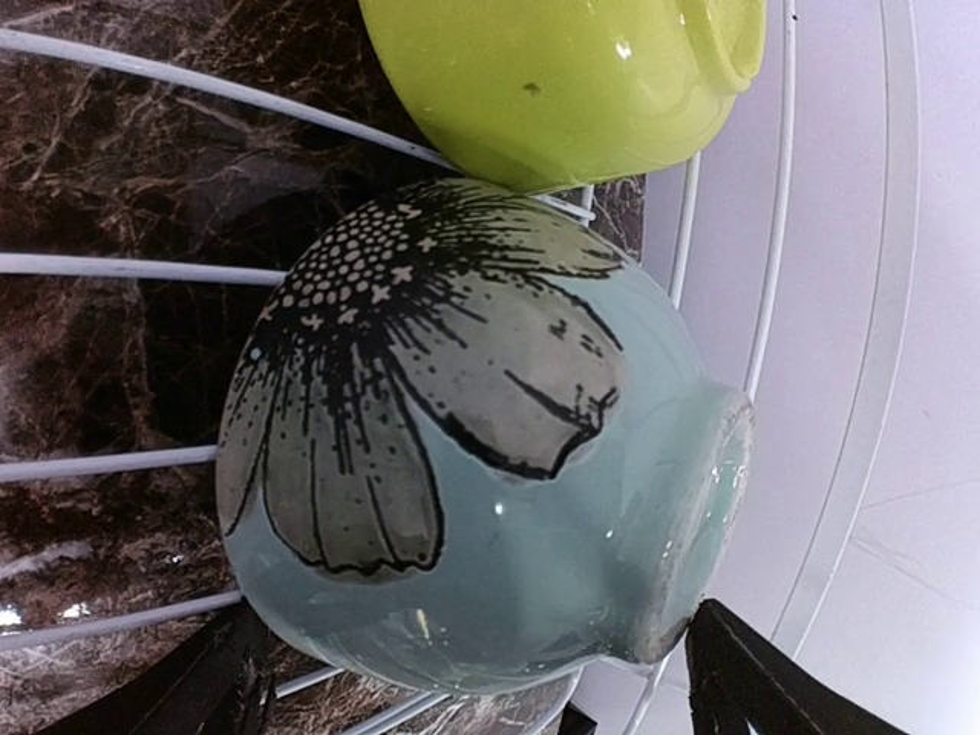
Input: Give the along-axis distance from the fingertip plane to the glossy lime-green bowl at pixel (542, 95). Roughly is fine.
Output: Approximately 3cm
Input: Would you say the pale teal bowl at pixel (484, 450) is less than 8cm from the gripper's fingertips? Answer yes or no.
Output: Yes
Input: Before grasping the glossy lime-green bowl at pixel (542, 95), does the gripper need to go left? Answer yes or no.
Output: No
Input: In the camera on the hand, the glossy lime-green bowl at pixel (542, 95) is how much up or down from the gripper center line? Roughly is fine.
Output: Up by 9cm
